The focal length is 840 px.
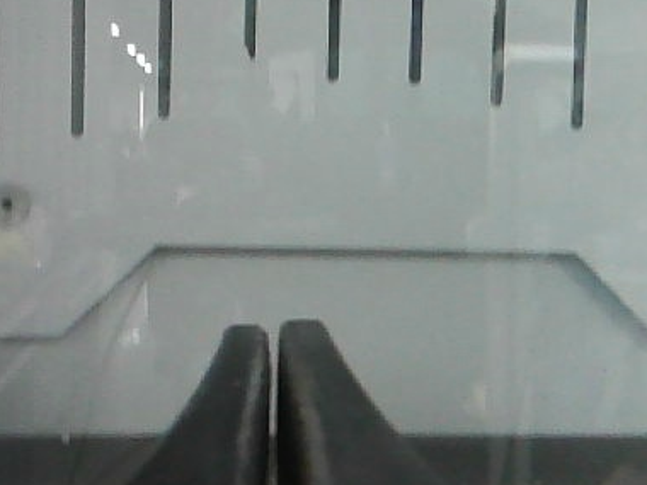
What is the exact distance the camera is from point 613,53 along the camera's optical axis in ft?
3.276

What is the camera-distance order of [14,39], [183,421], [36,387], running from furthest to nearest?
[36,387] > [14,39] > [183,421]

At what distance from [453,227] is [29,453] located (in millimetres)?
551

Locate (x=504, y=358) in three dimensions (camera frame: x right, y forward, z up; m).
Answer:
(0.219, 1.054, -0.140)

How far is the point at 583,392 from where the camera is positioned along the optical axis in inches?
42.22

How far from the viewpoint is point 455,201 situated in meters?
1.003

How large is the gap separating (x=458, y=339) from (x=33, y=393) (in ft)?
1.686

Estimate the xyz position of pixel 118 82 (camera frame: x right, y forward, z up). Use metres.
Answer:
(-0.234, 0.933, 0.182)

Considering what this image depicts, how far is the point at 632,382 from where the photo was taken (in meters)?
1.076

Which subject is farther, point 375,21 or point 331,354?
point 375,21

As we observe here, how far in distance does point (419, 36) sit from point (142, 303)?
0.453m

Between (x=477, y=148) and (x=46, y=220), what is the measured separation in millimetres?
509

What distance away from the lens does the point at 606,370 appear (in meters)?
1.070

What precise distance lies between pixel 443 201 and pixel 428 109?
110mm

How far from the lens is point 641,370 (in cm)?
107.4

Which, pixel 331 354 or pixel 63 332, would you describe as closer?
pixel 331 354

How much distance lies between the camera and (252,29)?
0.943 metres

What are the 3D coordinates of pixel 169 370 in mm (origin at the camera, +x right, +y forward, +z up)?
(-185, 1012, -153)

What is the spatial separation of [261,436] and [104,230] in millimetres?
903

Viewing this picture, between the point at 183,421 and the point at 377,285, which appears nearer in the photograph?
the point at 183,421

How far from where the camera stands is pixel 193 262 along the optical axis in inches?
38.92

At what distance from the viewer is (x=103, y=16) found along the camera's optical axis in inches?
36.17

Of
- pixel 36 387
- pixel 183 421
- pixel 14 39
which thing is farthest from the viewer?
pixel 36 387
